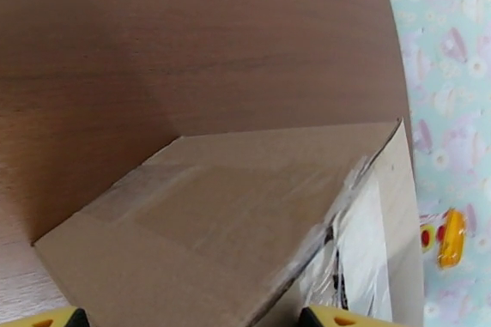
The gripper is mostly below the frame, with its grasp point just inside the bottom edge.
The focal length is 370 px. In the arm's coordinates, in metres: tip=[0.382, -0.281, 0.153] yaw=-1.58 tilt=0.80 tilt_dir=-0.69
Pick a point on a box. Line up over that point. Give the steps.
Box: pixel (190, 275)
Going straight down, the gripper lands at: (204, 319)
Error right in the image ≈ 0.004 m
Error up in the image ≈ 0.010 m
Image right, in the arm's axes = (cos(yaw), sin(yaw)) = (cos(-1.58), sin(-1.58)) = (-0.009, -1.000)
Image up, in the arm's axes = (-sin(yaw), cos(yaw)) = (1.000, -0.009)
Move = error right · image right + error up · image up = 0.004 · (-0.009, -1.000) + 0.010 · (1.000, -0.009) = (0.010, -0.004) m
Target = tip + move = (0.382, -0.281) + (0.010, -0.004) = (0.392, -0.285) m
Distance to move = √(0.010² + (-0.004)²) = 0.011 m
Lined up already (within 0.02 m)? 0.011 < 0.02, so yes
